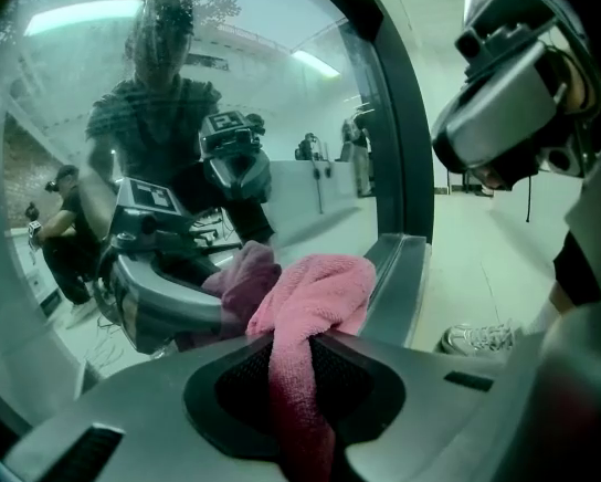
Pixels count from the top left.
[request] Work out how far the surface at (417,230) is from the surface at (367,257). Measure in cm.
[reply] 21.5
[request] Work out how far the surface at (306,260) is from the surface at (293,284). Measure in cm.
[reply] 1.9
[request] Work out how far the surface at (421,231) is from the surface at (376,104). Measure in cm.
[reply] 40.7
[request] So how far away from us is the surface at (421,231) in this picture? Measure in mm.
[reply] 459
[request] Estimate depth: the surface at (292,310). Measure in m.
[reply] 0.092
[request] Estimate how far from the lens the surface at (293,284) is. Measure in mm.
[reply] 103
